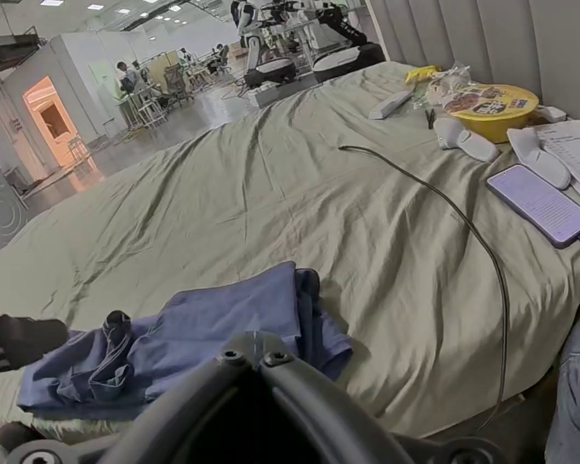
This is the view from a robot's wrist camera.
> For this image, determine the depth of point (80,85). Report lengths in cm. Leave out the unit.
552
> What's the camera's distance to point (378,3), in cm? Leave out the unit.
92
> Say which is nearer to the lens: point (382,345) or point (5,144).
point (382,345)
